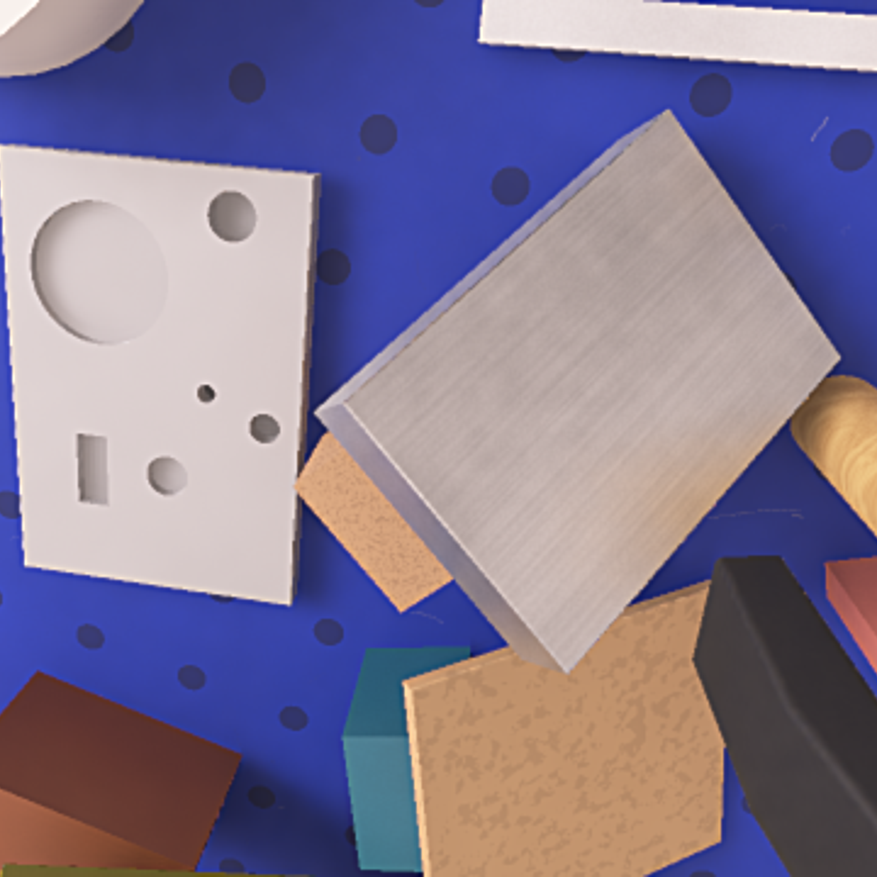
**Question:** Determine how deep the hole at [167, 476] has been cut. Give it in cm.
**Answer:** 0.4

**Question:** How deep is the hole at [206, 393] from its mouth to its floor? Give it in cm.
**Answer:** 0.7

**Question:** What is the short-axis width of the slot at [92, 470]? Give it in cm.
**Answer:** 1.0

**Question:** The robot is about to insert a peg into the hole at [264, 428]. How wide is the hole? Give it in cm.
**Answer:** 0.9

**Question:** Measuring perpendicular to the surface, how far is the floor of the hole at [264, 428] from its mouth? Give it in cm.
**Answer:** 0.7

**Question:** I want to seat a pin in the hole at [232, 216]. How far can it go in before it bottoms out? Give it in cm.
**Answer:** 0.7

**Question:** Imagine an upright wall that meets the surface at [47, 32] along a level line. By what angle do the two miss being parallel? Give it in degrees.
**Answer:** 0

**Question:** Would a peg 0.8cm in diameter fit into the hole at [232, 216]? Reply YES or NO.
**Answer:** YES

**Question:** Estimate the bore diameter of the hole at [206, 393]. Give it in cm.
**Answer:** 0.6

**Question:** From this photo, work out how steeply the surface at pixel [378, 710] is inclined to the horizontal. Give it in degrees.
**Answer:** 90

